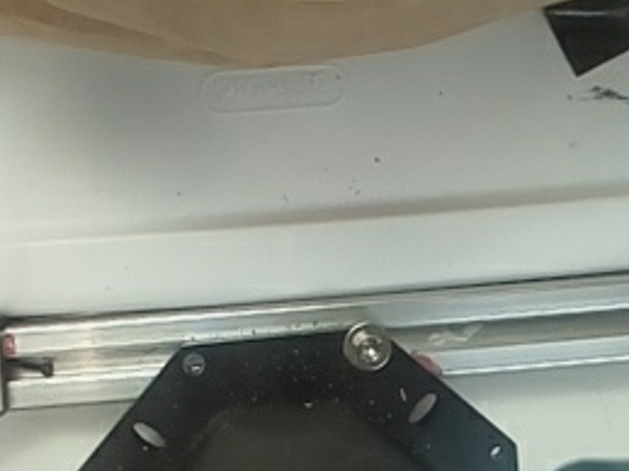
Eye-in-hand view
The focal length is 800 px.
In three-dimensional space, how far apart are point x=37, y=394 and the white tray at x=309, y=159?
12.6cm.
What is the depth value of the white tray at x=309, y=159?
28.4cm.
Quick one: depth of point x=37, y=394?
27.0cm.
Estimate how far point x=59, y=57 lies from point x=448, y=428 in the physical scene.
18.5cm.
Depth reading at point x=234, y=341?
27.6cm.
Distance of point x=448, y=428 from the lens?
27.5cm.
camera to point x=231, y=350 distance pls
27.3cm.
I'd like the distance from the camera to point x=304, y=406.
26.4cm.
